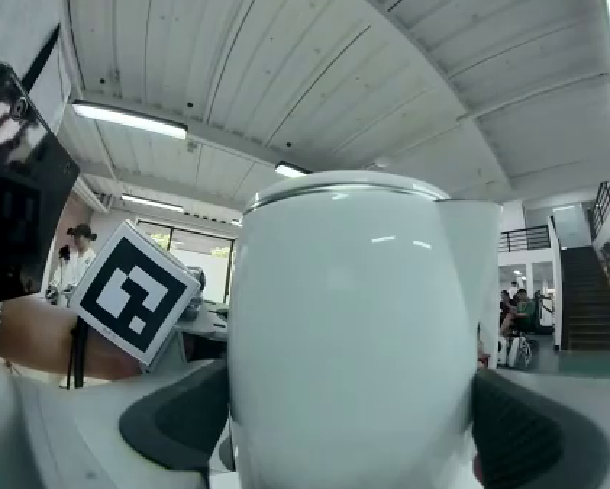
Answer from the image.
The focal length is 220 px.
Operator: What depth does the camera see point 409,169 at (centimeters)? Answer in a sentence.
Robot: Point 409,169 lies at roughly 245.5 cm from the camera.
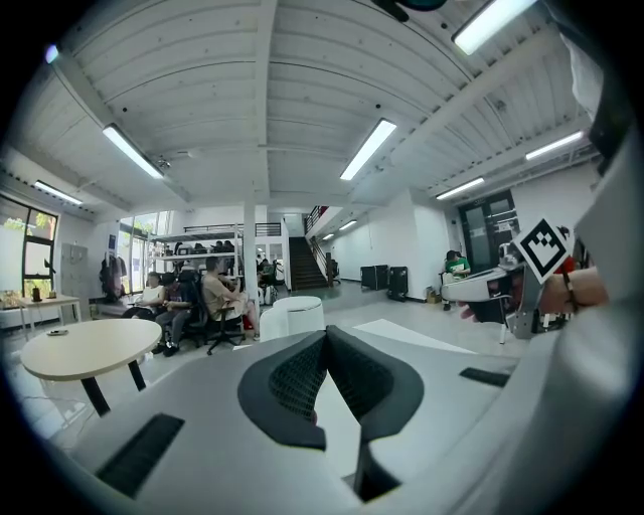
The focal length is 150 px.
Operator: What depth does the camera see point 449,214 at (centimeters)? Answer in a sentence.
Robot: Point 449,214 lies at roughly 368.9 cm from the camera.
